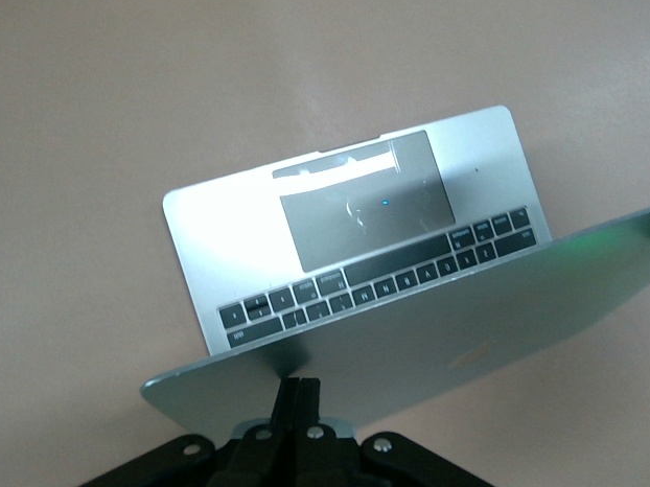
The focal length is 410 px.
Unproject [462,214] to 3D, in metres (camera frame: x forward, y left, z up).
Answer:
(0.340, -0.115, 0.024)

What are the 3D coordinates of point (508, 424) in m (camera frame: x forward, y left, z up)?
(0.338, -0.155, -0.154)

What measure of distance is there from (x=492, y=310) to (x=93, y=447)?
0.917 feet

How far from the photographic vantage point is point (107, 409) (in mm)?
282

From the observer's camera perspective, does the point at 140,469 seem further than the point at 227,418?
No

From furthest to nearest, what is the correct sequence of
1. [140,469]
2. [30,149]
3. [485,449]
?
1. [485,449]
2. [30,149]
3. [140,469]

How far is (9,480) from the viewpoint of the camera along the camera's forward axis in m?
0.268

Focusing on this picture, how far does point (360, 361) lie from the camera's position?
0.190m

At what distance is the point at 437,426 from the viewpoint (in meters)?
0.326

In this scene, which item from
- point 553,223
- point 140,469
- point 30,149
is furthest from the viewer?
point 553,223

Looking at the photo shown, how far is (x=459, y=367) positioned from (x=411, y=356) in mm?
139

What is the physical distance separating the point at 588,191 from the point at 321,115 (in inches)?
10.08

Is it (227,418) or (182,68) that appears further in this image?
(182,68)

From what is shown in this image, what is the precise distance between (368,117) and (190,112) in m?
0.141

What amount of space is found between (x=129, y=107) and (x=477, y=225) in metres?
0.291

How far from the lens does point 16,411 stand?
27.2cm

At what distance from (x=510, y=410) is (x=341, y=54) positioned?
0.331m

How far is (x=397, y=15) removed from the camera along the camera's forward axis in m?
0.350

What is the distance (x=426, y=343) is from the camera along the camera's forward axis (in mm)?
206

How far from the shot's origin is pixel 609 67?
15.23 inches

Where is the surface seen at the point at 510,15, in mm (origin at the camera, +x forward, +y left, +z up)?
(372, -171, 210)

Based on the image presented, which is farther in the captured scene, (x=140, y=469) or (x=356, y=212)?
(x=356, y=212)

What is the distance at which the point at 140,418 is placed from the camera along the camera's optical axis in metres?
0.286
